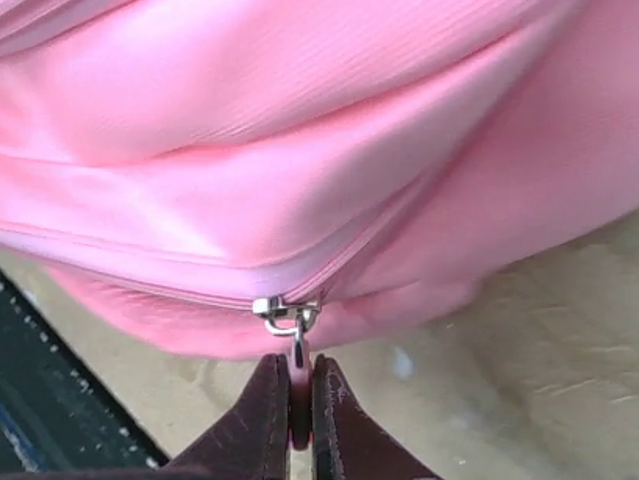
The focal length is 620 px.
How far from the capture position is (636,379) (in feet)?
0.54

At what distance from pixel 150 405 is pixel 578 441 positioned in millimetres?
176

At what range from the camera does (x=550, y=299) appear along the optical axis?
176 mm

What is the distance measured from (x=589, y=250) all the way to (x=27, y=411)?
278mm

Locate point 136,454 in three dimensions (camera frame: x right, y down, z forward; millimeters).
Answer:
(-82, 96, 267)

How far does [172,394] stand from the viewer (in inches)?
10.13

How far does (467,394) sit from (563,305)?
0.04 m

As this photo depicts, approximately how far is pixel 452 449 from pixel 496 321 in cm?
4.5

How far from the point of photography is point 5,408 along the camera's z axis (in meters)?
0.32

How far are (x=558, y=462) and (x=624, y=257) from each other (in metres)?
0.06

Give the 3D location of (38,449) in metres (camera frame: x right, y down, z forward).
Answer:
(-0.144, 0.107, 0.303)

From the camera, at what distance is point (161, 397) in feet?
0.86

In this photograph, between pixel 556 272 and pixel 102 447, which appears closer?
pixel 556 272

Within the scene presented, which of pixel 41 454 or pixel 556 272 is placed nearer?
pixel 556 272

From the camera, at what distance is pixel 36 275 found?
0.30 meters

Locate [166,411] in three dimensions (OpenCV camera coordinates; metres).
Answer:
(-0.067, 0.075, 0.260)

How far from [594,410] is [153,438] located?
0.600 feet

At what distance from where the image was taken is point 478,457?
18.9cm

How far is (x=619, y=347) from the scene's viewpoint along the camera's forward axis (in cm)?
16.7

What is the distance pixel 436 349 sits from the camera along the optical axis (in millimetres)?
194
